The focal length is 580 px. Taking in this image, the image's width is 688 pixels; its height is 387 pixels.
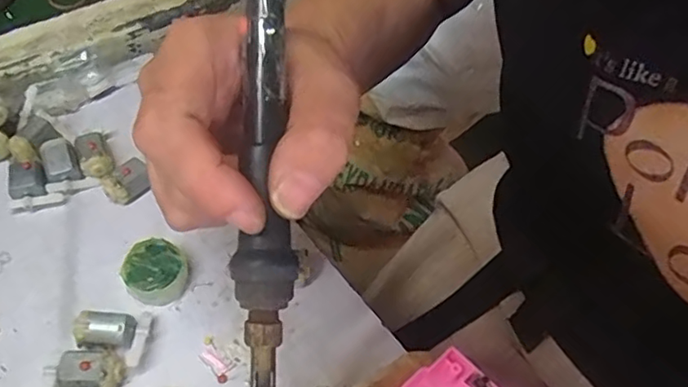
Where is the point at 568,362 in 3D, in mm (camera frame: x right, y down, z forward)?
(130, 99, 352)

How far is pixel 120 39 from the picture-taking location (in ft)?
1.387

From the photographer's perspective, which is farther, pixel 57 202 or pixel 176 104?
pixel 57 202

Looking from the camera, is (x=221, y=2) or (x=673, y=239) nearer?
(x=673, y=239)

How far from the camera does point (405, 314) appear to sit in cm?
41.5

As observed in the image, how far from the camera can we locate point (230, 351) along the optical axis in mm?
287

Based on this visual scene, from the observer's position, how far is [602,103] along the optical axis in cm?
22.7

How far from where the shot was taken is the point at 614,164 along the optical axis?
0.240 metres

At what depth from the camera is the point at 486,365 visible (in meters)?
0.379

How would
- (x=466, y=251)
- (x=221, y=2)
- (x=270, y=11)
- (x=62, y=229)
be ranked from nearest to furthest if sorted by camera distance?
(x=270, y=11) < (x=62, y=229) < (x=466, y=251) < (x=221, y=2)

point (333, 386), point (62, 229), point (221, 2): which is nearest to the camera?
point (333, 386)

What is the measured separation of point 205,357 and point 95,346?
5.3 cm

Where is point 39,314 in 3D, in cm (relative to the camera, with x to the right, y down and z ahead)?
(-15.8, 6.3, 28.9)

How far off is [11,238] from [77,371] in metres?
0.106

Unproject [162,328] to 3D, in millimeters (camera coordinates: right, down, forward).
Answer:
(-93, 70, 291)

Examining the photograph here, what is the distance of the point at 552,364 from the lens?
358 mm

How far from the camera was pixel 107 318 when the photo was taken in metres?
0.273

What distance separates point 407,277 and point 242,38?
0.929 feet

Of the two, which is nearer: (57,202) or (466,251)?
(57,202)

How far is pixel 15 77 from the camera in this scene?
38.6cm

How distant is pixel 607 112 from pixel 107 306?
0.249 m

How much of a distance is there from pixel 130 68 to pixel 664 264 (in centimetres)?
34.6

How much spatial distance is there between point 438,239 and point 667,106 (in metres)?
0.256
